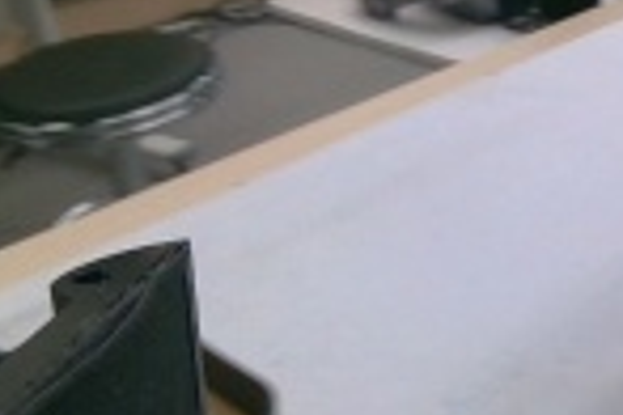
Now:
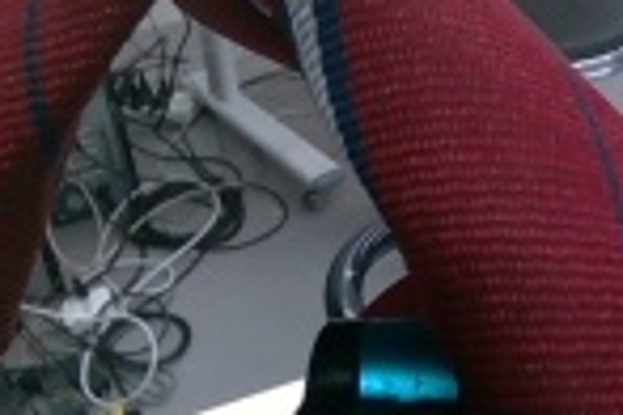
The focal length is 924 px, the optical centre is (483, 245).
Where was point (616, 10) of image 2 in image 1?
[185, 56]
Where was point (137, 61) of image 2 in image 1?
out of view
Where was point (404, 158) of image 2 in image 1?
moved
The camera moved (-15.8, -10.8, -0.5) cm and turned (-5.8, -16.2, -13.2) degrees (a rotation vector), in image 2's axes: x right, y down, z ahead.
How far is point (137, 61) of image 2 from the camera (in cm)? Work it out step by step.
In image 1: out of view, so can't triangulate
Estimated depth ≈ 202.7 cm
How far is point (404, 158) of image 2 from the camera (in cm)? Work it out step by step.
In image 1: it moved, so can't triangulate
Estimated depth ≈ 7.2 cm
